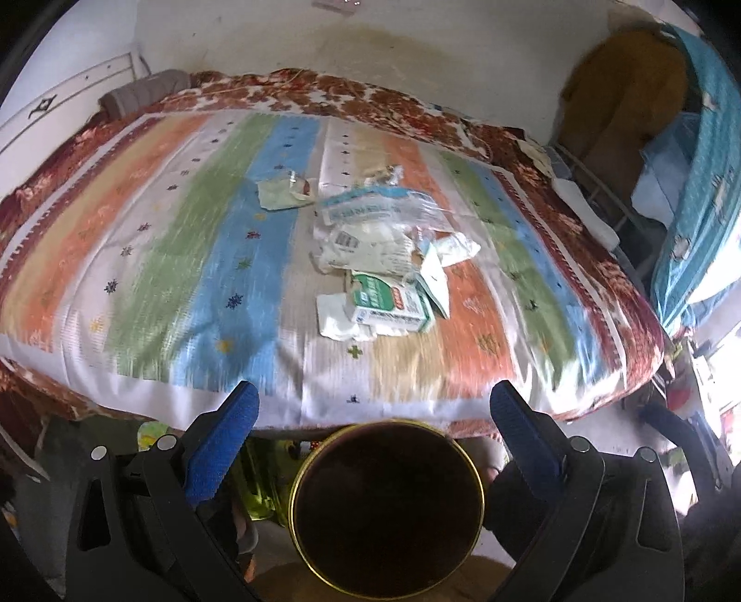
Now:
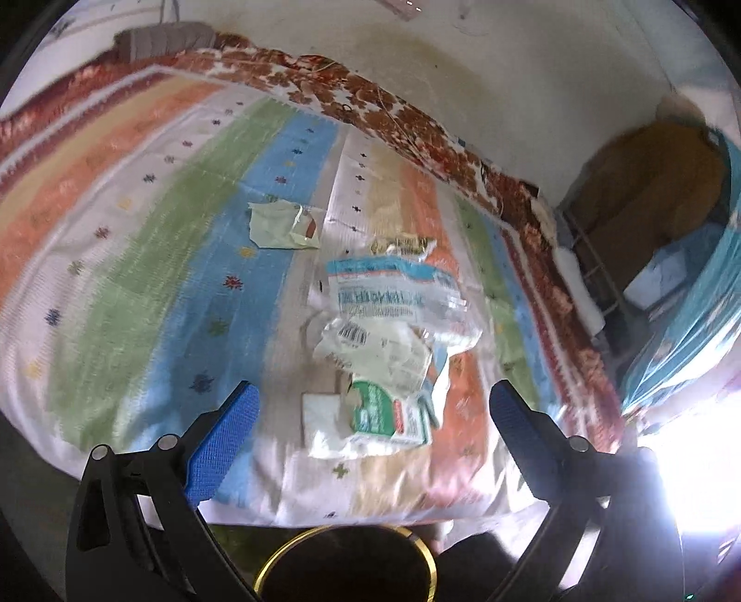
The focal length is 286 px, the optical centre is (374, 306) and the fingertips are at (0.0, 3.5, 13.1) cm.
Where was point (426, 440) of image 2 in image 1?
[429, 317]
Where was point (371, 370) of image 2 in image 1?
[366, 264]
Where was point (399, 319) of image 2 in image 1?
[379, 220]
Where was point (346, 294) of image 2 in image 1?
[334, 214]
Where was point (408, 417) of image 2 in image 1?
[407, 299]
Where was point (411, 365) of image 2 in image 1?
[397, 252]
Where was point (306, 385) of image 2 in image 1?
[319, 290]
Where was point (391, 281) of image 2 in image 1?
[370, 200]
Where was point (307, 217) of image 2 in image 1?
[301, 179]
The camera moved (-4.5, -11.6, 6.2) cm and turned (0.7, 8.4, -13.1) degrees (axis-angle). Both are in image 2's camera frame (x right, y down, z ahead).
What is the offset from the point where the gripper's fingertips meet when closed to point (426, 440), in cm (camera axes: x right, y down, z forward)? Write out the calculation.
Same point in image 1: (429, 317)
Lens distortion: too large to triangulate
Depth by eye ≈ 27.5 cm
Right of the camera ≈ 5.5 cm
Down from the camera ≈ 14.2 cm
Offset = (right, down, depth) - fingertips = (5.5, 14.2, 27.5) - (0.0, 3.5, 13.1) = (5.5, 10.7, 14.4) cm
Between the fingers? no
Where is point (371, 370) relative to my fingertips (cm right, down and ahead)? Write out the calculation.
Same point in image 1: (366, 264)
Lens distortion: small
Corrected for the turn = (366, 264) rotated by (-0.7, -8.4, 13.1) degrees = (334, 261)
Disparity in y = 261 - 370 = -109 px
Pixels from centre = 261 - 306 = -45 px
Depth = (focal length × move down - pixels from centre × move ahead) / disparity = (286 × (-11.6) - (-45) × 6.2) / (-109) = (-3317.6 - (-279)) / (-109) = -3038.6 / (-109) = 27.9 cm
Right of the camera = (x - centre x) × depth / focal length = (371 - 374) × 27.9 / 286 = -0.3 cm
Down from the camera = (y - centre y) × depth / focal length = (370 - 306) × 27.9 / 286 = 6.2 cm
Offset = (right, down, depth) - fingertips = (-0.3, 6.2, 27.9) - (0.0, 3.5, 13.1) = (-0.3, 2.7, 14.8) cm
Between the fingers? no
